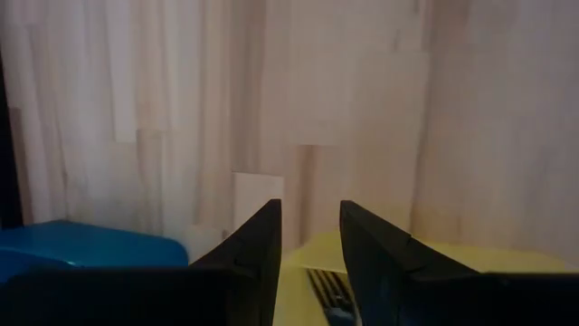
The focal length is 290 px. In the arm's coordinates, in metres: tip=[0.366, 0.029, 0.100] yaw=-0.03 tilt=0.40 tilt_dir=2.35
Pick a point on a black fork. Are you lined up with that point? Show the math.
Black fork: at (332, 294)
Spot straight below the gripper: (349, 181)
Gap right in the picture ≈ -0.011 m
Gap up in the picture ≈ -0.086 m
Picture right, in the arm's axes = (cos(yaw), sin(yaw)) = (cos(-0.03), sin(-0.03)) = (1.000, -0.030)
Picture up, in the arm's axes = (-sin(yaw), cos(yaw)) = (0.030, 1.000)
Move = gap right × picture right + gap up × picture up = -0.011 × (1.000, -0.030) + (-0.086) × (0.030, 1.000) = (-0.014, -0.086) m
Goal = tip + move = (0.366, 0.029) + (-0.014, -0.086) = (0.352, -0.057) m
Length of the move = √((-0.014)² + (-0.086)²) = 0.087 m
Lined up (within 0.02 m)? 0.087 ≥ 0.02, so no
